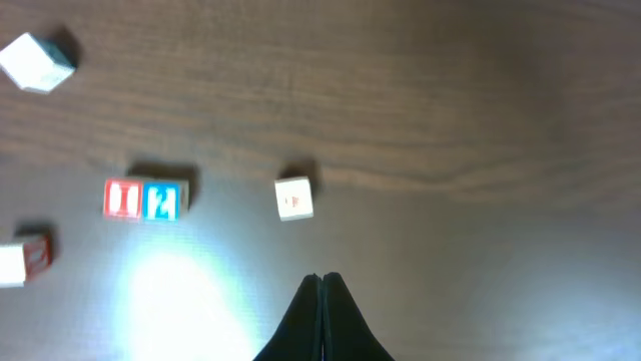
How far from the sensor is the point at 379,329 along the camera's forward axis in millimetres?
341

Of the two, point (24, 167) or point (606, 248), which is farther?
point (606, 248)

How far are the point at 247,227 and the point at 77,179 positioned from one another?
16.1cm

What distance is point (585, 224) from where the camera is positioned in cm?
35.0

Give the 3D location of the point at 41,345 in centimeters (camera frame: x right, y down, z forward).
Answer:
(-26.6, 16.0, 31.1)

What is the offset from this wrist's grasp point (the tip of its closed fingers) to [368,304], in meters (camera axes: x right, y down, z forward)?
(0.053, 0.095, 0.242)

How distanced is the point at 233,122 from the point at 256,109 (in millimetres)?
25

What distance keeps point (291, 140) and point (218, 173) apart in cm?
7.6

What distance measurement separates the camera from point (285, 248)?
322mm

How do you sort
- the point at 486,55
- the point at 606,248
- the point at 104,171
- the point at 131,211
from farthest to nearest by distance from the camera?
the point at 606,248, the point at 486,55, the point at 104,171, the point at 131,211

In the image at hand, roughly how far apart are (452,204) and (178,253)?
27.7 cm

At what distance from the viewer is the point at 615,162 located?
344mm

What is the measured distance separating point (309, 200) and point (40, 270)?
9.92 inches

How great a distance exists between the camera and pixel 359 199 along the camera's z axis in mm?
323

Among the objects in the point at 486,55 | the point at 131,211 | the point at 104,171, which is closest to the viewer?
the point at 131,211

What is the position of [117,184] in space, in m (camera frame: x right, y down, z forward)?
(-0.167, 0.004, 0.270)

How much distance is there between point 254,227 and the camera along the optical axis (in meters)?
0.316

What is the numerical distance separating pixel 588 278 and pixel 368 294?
250 millimetres

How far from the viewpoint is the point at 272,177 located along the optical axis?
1.025 feet

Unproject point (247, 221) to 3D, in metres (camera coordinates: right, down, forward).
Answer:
(-0.067, 0.041, 0.315)

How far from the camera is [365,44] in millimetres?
306

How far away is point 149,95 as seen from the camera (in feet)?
0.961

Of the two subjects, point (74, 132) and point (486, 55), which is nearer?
point (74, 132)

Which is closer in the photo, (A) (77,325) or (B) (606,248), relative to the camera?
(A) (77,325)

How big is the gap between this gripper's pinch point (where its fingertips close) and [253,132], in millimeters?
233

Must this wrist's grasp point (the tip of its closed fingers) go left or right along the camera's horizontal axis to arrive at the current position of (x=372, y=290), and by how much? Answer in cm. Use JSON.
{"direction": "right", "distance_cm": 5.7}

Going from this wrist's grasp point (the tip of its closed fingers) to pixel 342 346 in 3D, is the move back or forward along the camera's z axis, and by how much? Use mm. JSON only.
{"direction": "back", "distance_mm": 36}
